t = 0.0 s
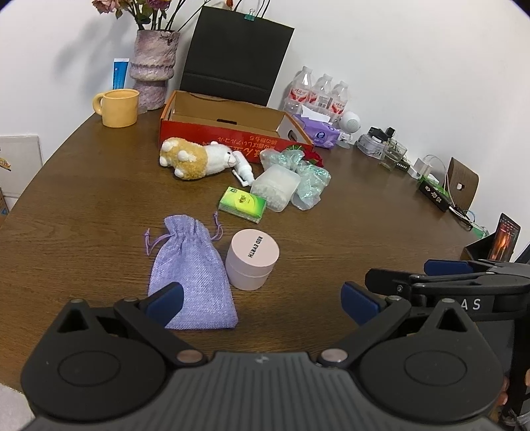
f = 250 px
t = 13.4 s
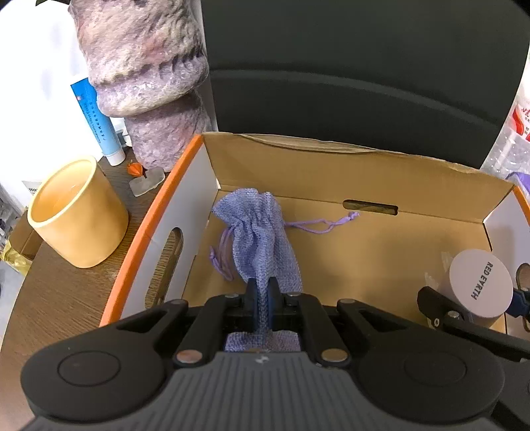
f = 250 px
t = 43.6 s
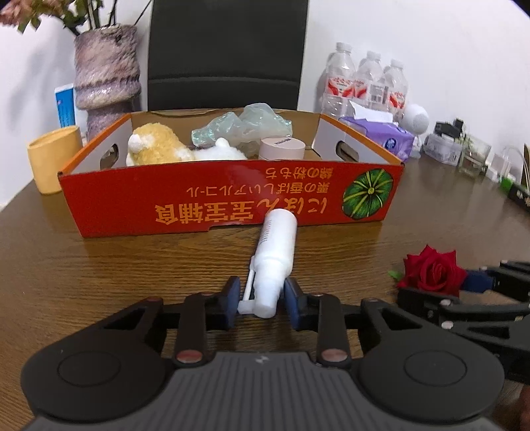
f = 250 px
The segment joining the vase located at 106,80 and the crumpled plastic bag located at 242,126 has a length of 26.5 centimetres.
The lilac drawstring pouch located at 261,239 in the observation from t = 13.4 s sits 17.5 centimetres from the camera.
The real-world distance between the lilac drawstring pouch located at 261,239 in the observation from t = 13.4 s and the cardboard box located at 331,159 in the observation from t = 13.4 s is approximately 8.9 centimetres.
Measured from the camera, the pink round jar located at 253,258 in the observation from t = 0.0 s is 26.2 centimetres away.
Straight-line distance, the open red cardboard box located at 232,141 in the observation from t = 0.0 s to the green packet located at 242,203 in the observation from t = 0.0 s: 17.3 centimetres.
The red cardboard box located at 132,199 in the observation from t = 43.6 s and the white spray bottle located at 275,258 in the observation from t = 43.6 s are 12.5 centimetres apart.
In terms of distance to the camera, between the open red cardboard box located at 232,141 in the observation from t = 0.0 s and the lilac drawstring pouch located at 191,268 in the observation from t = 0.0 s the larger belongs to the open red cardboard box.
